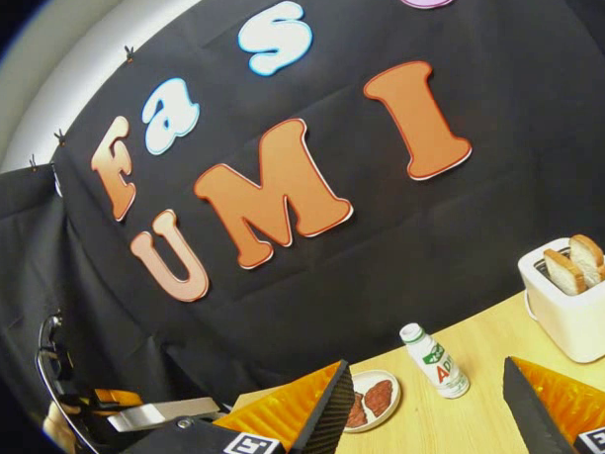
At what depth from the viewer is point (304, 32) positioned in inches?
29.92

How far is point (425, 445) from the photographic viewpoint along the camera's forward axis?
0.415 meters

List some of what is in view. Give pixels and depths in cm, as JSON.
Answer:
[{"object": "small white bottle", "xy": [434, 360], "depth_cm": 47.9}]

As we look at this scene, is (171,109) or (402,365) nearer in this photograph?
(402,365)

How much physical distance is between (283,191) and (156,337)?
3.035 ft

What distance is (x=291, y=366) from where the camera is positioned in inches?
41.12

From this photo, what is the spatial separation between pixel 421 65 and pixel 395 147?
26.1 centimetres

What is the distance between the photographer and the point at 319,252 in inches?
35.13

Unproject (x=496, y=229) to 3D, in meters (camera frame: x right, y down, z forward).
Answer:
(0.501, 0.010, 0.728)

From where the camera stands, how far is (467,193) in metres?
0.728

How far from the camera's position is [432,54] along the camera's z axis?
0.667 m

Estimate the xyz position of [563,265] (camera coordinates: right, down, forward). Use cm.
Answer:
(38.3, 7.0, 36.2)

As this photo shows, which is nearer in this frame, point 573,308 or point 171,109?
point 573,308

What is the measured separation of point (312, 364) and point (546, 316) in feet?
2.601

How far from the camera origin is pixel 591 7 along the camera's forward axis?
386 millimetres

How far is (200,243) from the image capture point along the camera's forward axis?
3.286 feet

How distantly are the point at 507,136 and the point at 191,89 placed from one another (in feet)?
3.064

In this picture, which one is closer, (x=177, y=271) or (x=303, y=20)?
(x=303, y=20)
